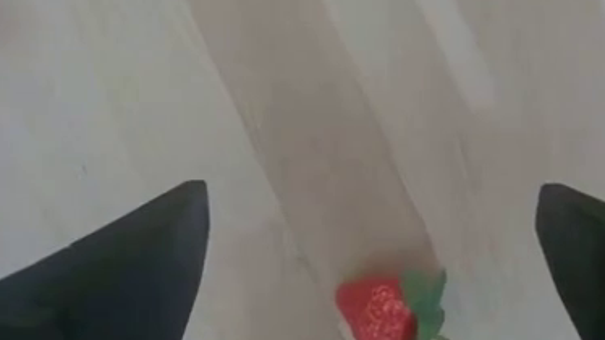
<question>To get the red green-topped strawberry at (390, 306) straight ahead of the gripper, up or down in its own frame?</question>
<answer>down</answer>
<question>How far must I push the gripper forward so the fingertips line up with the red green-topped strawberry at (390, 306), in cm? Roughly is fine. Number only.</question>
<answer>5</answer>
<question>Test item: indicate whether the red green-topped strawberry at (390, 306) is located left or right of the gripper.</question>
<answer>right</answer>
